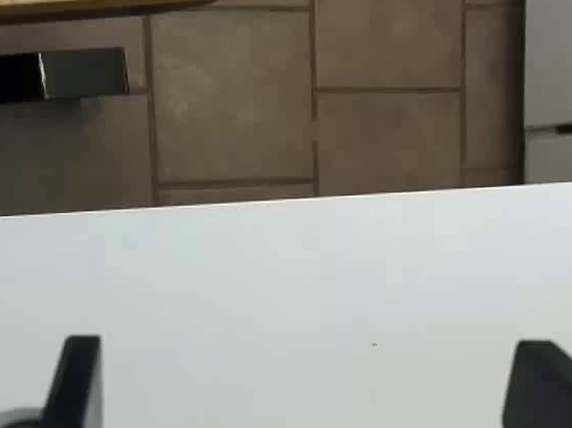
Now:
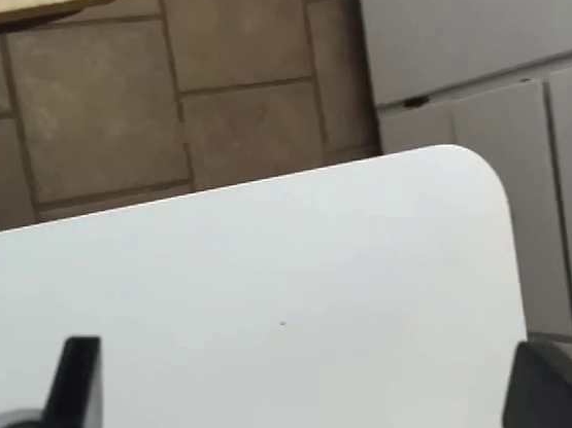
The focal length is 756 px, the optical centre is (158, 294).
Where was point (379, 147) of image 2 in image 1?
[522, 171]
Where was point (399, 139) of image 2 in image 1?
[544, 166]
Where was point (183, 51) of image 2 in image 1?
[327, 48]
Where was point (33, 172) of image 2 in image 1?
[158, 151]
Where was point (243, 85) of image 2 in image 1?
[385, 89]
